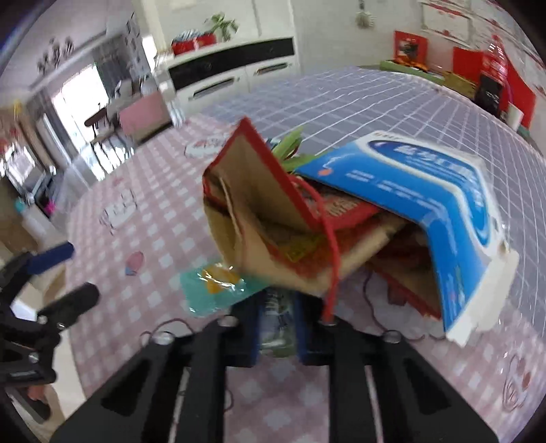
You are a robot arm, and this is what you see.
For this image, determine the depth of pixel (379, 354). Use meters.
0.061 meters.
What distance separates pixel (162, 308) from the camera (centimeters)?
13.3 centimeters.
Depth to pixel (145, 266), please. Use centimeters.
15.8 centimeters.
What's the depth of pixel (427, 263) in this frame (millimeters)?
87 millimeters.
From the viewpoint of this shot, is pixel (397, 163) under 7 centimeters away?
No.
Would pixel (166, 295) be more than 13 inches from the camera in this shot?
No.
